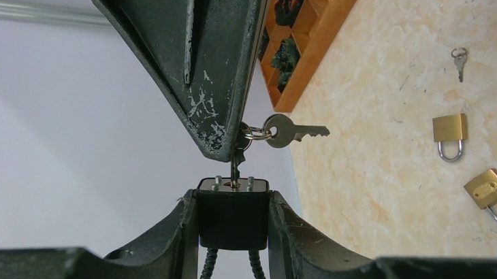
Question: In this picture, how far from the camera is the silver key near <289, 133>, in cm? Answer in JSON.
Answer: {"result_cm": 15}

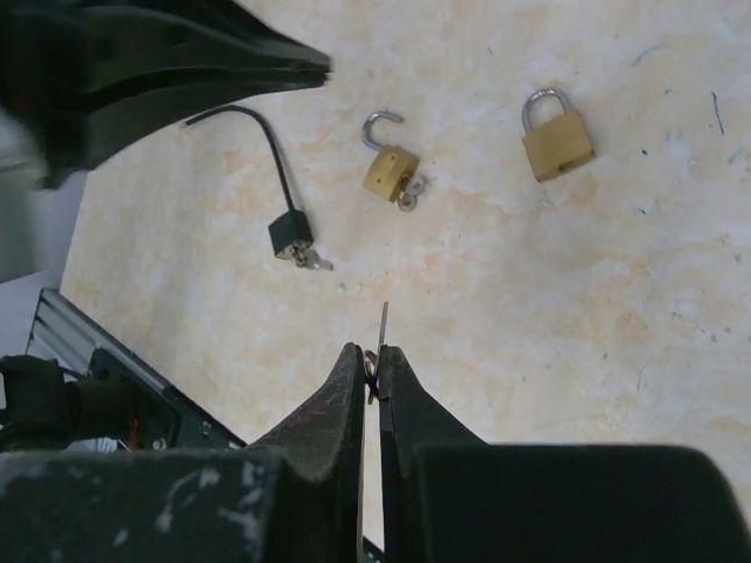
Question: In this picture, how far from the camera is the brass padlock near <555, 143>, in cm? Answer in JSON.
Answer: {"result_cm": 31}

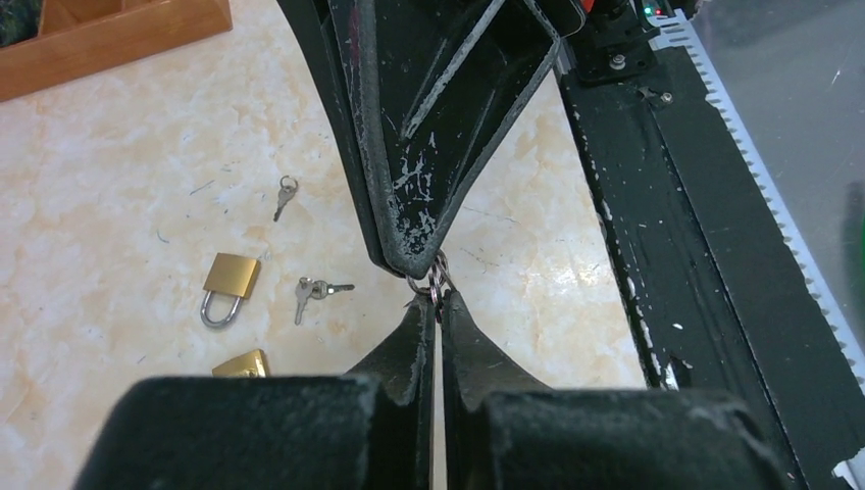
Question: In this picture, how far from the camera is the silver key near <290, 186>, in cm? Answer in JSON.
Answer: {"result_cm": 38}

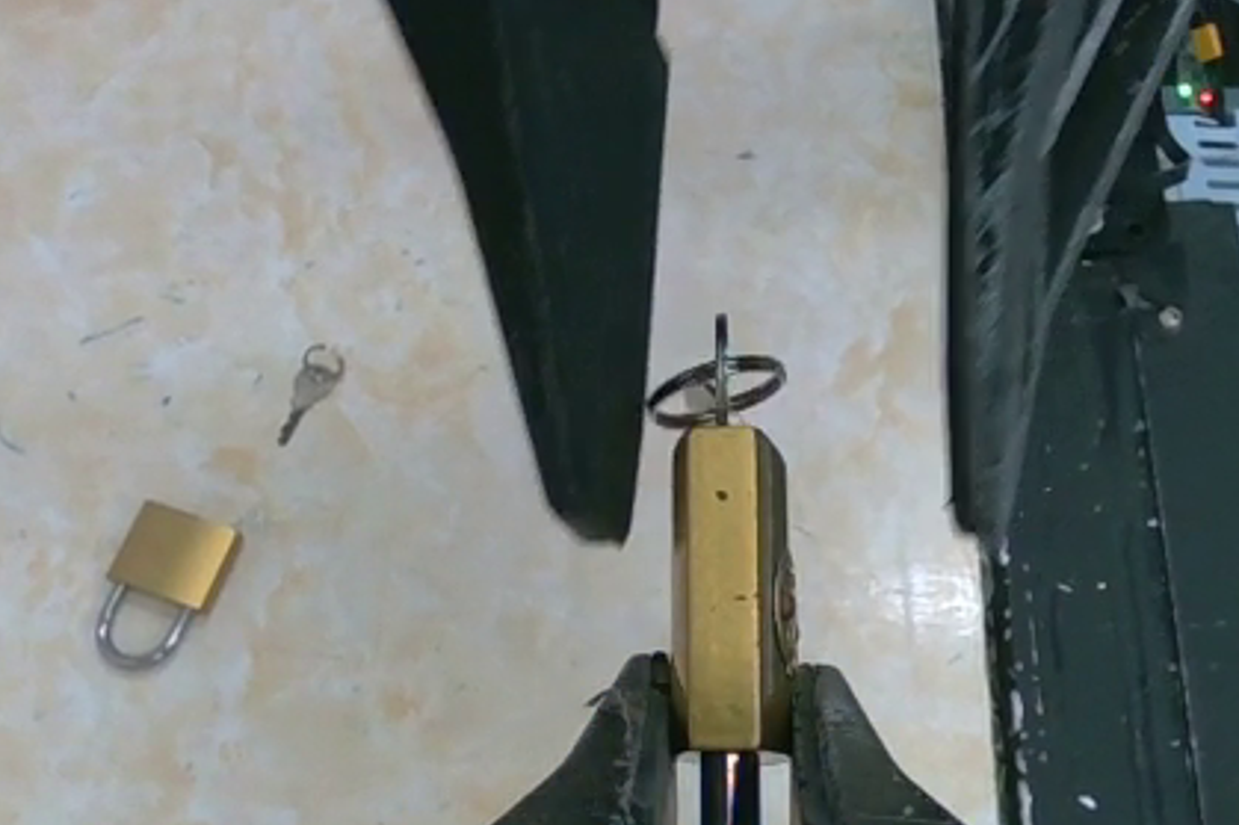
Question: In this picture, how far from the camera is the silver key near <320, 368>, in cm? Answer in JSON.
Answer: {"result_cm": 49}

